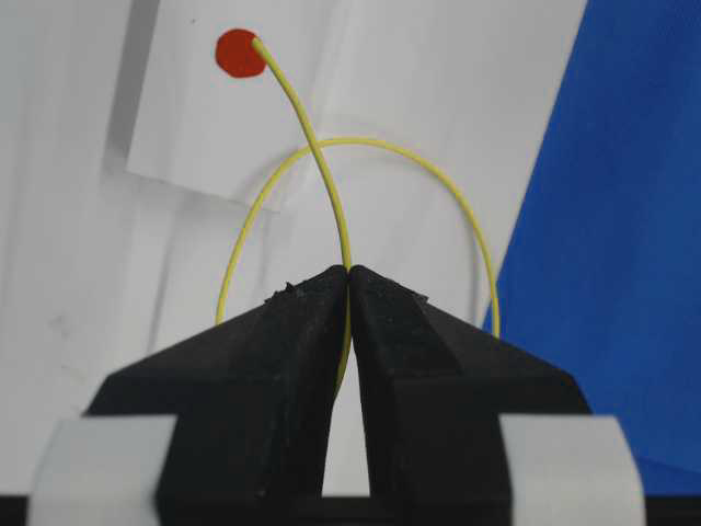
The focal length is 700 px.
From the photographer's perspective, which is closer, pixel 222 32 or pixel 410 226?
pixel 222 32

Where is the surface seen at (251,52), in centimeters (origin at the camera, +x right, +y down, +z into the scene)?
(-2.8, -6.8, 22.9)

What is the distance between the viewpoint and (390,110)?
25.2 centimetres

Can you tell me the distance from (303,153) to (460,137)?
2.32 inches

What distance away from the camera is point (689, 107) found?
0.268 m

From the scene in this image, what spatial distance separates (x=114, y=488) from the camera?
6.3 centimetres

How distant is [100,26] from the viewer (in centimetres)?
23.6

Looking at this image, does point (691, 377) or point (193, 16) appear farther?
point (691, 377)

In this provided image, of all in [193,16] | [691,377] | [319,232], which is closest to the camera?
[193,16]

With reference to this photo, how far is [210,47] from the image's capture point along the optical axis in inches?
8.98

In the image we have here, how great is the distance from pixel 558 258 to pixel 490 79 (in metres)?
0.079

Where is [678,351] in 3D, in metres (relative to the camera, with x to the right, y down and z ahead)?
(0.146, 0.040, 0.297)

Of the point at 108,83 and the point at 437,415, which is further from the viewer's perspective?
the point at 108,83

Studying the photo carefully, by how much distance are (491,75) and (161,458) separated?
21.6 cm

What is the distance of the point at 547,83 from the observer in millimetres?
253

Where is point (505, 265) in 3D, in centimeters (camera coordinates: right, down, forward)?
(6.7, 0.3, 28.1)

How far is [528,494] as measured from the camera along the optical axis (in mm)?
63

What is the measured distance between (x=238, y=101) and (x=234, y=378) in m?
0.171

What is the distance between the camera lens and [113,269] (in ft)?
0.850

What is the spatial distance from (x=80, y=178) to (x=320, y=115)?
89 millimetres

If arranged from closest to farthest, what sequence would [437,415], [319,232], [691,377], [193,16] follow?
[437,415], [193,16], [319,232], [691,377]

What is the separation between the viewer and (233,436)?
0.222 ft
